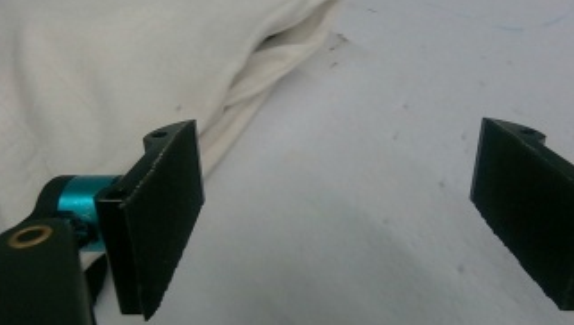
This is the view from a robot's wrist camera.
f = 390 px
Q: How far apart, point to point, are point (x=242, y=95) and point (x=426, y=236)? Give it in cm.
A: 9.4cm
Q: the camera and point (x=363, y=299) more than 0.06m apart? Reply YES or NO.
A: YES
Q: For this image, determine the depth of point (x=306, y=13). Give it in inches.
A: 6.8in
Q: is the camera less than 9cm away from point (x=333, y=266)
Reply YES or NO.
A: NO
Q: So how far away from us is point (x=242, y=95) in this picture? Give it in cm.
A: 16.9cm
